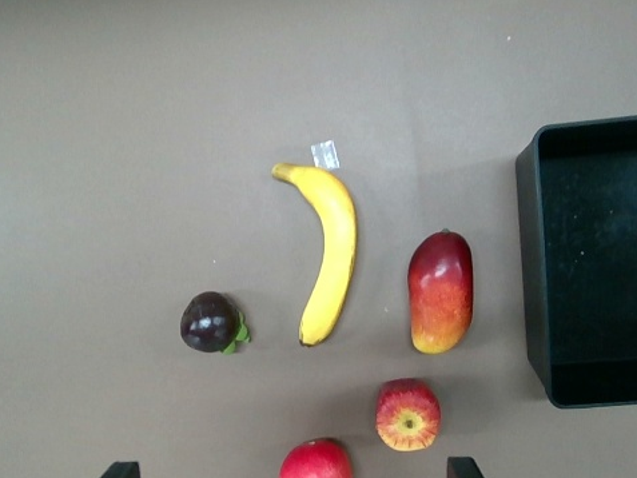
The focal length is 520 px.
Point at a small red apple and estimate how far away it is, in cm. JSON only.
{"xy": [407, 406], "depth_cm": 49.5}
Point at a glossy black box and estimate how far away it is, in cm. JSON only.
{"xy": [636, 203], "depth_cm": 51.1}
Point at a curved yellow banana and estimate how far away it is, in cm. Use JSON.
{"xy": [321, 188], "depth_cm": 51.1}
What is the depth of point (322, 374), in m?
0.560
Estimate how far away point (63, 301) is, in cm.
58.1
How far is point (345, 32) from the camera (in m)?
0.522
